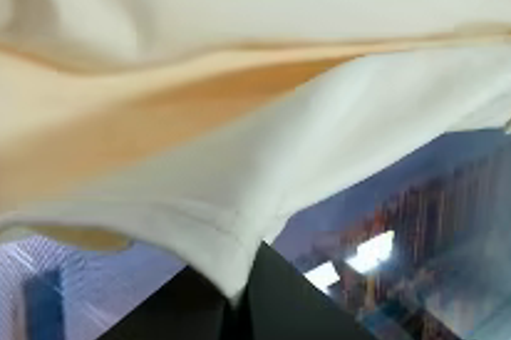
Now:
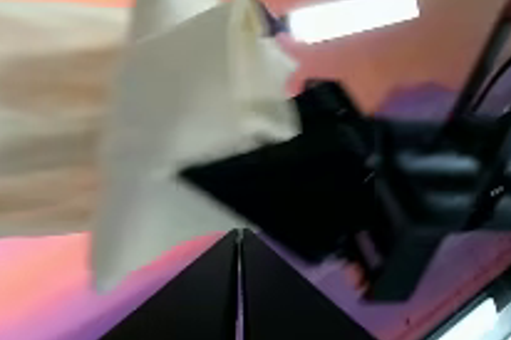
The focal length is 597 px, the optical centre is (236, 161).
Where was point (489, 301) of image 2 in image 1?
out of view
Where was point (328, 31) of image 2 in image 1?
out of view
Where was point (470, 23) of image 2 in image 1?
out of view
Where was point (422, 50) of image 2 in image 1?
out of view
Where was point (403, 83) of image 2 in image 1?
out of view
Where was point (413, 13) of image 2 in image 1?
out of view
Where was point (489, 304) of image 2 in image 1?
out of view
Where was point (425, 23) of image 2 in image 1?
out of view
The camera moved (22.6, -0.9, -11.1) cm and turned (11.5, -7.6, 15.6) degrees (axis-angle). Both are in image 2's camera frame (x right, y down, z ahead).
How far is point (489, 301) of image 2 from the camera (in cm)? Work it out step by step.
Match in image 1: out of view, so can't triangulate
Depth by eye ≈ 79.9 cm
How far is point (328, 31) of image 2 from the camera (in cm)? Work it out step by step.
Match in image 1: out of view, so can't triangulate
Depth by eye ≈ 63.1 cm
